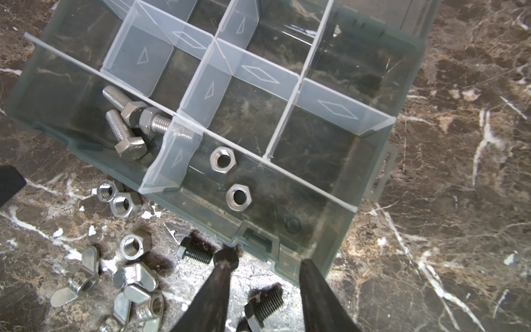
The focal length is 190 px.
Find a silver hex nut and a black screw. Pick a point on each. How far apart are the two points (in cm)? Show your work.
Silver hex nut: at (222, 157), depth ~ 18.8 cm
Black screw: at (190, 249), depth ~ 17.8 cm
Gap across the image ~ 8.7 cm
Depth gap = 18.8 - 17.8 = 1.0 cm
Distance = sqrt(gap across the image**2 + depth gap**2) = sqrt(8.7**2 + 1.0**2) = 8.8 cm
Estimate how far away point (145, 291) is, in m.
0.179
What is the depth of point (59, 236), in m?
0.202
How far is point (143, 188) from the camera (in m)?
0.138
